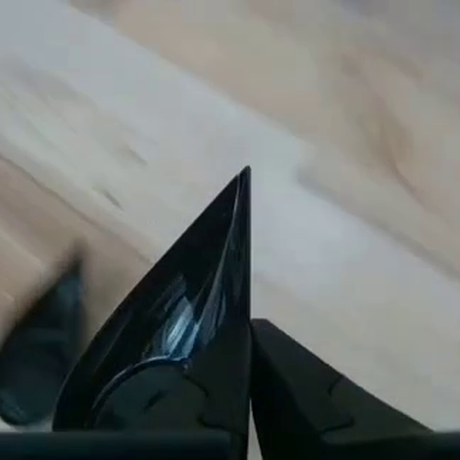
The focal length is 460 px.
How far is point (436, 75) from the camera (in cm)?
22.7
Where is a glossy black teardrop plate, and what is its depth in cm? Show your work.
Location: (36, 357)
Edges: (6, 422), (80, 256)
Span in the image = sqrt((80 - 6)^2 + (422 - 256)^2) = 182 px
Physical span ≈ 9.0 cm
Distance from the camera = focal length * physical span / span in the image = 460 * 9.0 / 182 = 22.7 cm
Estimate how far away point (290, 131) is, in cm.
23.4
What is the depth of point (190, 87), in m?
0.25
